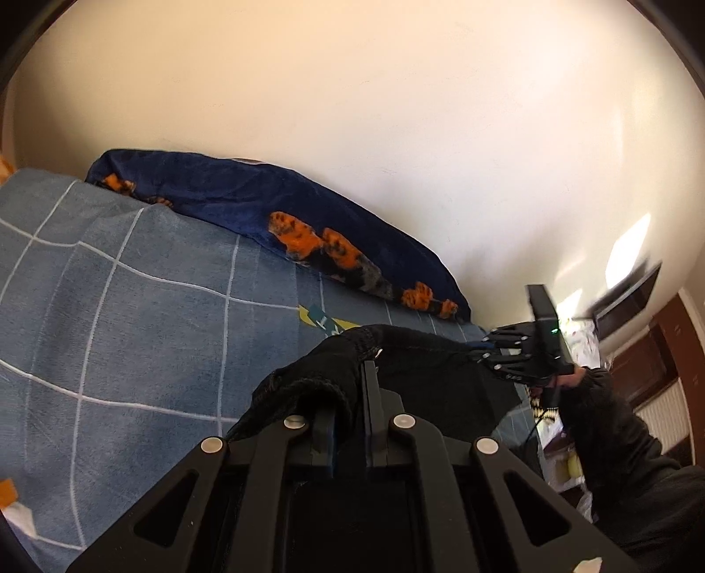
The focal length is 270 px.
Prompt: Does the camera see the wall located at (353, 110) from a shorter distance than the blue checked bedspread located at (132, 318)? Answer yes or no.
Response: no

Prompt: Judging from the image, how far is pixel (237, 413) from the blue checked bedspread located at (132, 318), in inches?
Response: 4.8in

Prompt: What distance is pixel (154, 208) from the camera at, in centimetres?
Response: 22.4cm

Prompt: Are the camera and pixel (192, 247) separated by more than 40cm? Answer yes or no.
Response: no

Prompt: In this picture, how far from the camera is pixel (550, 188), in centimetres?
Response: 50.3cm

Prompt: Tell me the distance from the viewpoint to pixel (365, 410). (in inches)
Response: 3.4in

